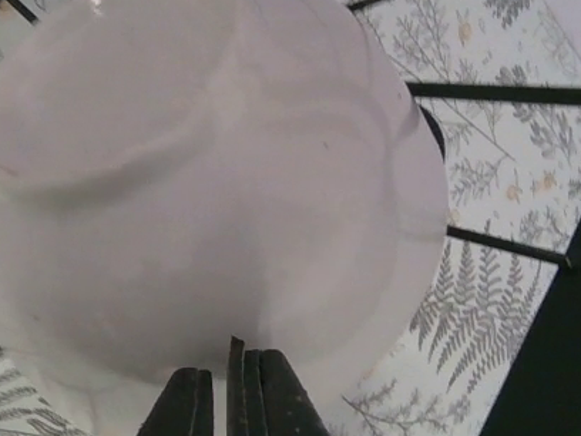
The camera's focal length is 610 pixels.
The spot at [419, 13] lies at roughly 30 centimetres from the camera.
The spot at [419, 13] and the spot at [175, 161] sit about 23 centimetres from each other.
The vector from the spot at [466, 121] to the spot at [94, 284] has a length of 28 centimetres.
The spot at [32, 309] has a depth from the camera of 11 centimetres.
